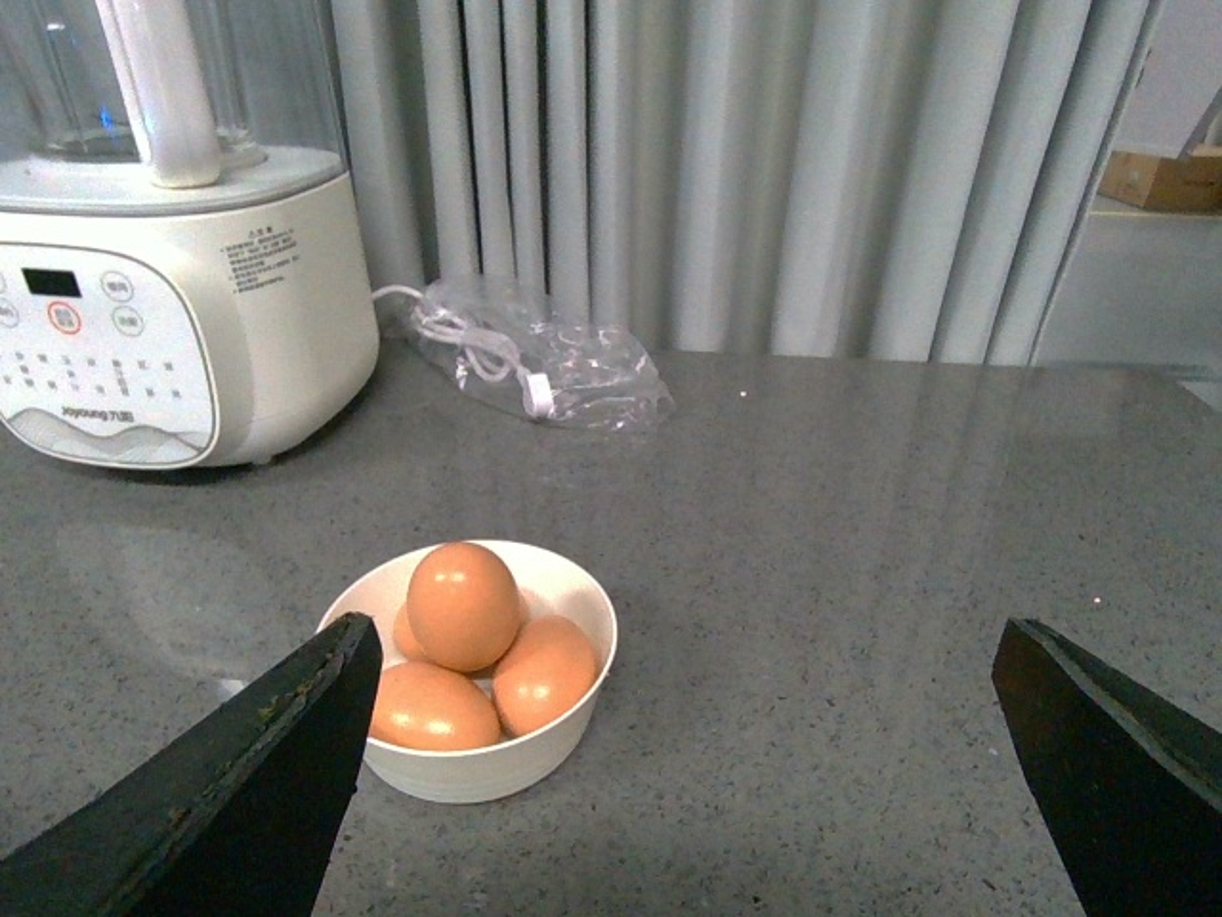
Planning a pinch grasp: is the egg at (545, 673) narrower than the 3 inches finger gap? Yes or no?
Yes.
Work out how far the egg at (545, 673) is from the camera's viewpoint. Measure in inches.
Approximately 11.4 inches.
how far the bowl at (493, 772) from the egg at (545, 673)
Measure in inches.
Approximately 1.6 inches.
